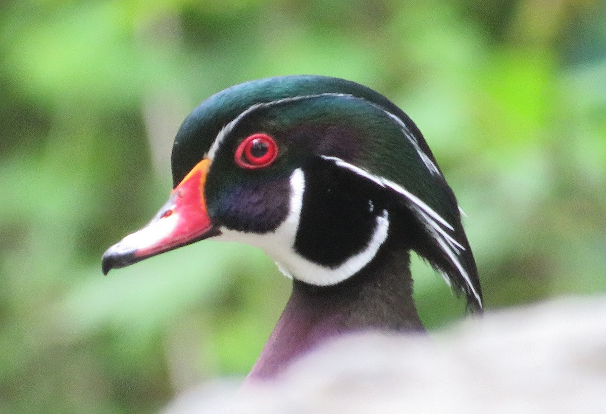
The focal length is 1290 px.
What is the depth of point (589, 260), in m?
0.407
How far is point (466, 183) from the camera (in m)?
0.413
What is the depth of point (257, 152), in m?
0.309
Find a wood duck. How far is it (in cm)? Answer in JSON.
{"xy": [314, 206], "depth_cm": 31.4}
